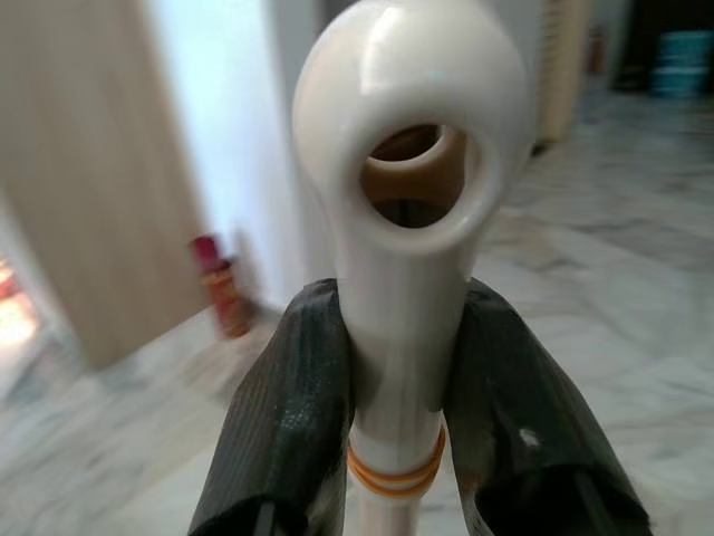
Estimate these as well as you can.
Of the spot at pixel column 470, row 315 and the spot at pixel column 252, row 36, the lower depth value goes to the spot at pixel column 470, row 315.
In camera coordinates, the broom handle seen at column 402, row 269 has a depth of 6.3 centimeters.
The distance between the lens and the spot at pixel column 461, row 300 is 7.4 centimeters.
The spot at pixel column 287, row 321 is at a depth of 8.1 centimeters.
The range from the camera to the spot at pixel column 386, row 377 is 7.9 centimeters.
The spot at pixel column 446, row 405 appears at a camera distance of 8.7 centimeters.
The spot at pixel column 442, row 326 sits 7.2 centimeters from the camera.
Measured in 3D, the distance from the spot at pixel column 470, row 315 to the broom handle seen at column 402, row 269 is 2.2 centimeters.
